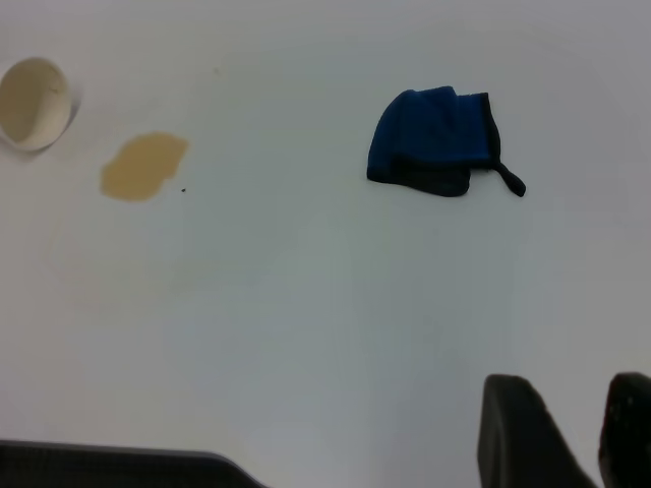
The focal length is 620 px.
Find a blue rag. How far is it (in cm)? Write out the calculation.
Location: (434, 134)
Edge pixels: (372, 141), (499, 141)
Size in the image = 499 - 372 = 127 px
Real size ~ 12.6 cm
Distance = focal length * real size / size in the image = 620 * 12.6 / 127 = 61.5 cm
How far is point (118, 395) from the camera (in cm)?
49.6
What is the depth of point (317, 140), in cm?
63.5
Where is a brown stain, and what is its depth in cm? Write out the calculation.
Location: (148, 160)
Edge pixels: (112, 198), (174, 135)
Size in the image = sqrt((174 - 112)**2 + (198 - 135)**2) = 88 px
Real size ~ 9.3 cm
Distance = focal length * real size / size in the image = 620 * 9.3 / 88 = 65.5 cm
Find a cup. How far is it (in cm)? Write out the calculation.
Location: (35, 88)
Edge pixels: (36, 57), (36, 149)
Size in the image = 149 - 57 = 92 px
Real size ~ 9.2 cm
Distance = focal length * real size / size in the image = 620 * 9.2 / 92 = 62.0 cm
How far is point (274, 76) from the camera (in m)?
0.687
